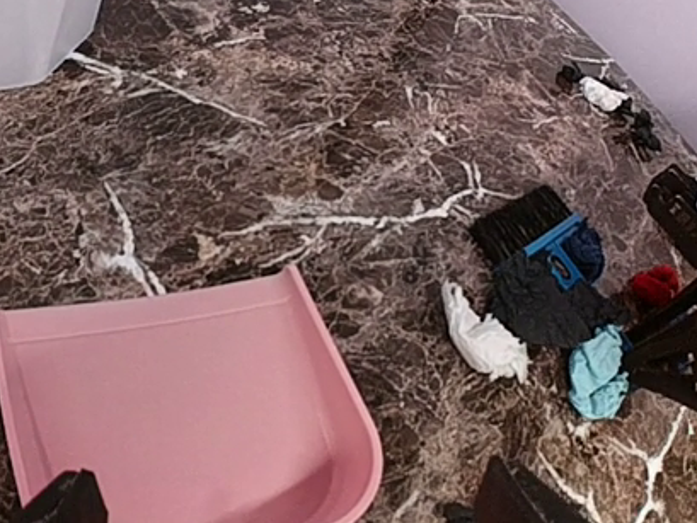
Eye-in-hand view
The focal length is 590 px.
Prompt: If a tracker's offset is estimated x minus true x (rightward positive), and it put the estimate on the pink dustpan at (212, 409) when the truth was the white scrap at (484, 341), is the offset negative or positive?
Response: negative

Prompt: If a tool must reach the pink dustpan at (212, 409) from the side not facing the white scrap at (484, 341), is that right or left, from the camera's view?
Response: left

